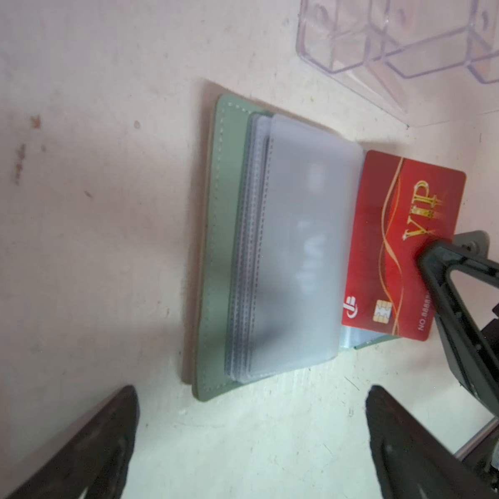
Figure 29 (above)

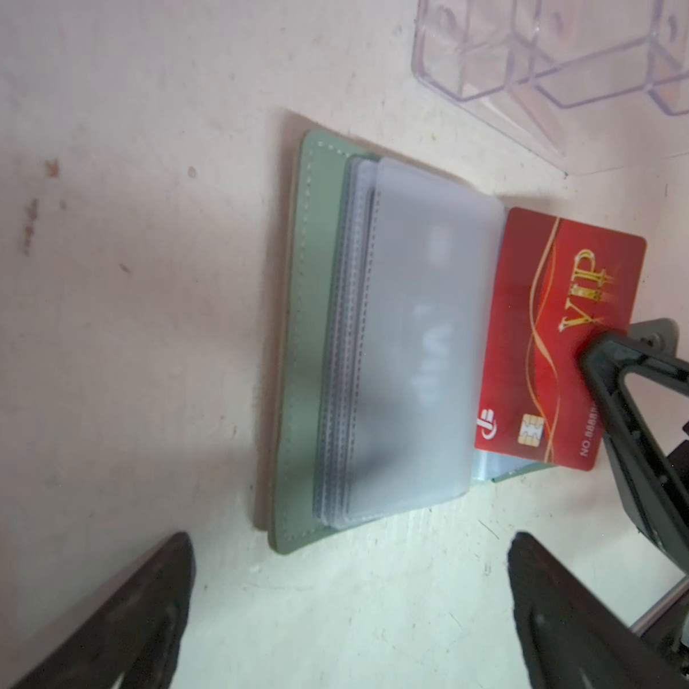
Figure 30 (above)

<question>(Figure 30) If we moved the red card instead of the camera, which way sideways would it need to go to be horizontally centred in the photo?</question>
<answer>left</answer>
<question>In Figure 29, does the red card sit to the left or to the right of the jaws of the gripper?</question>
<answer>right</answer>
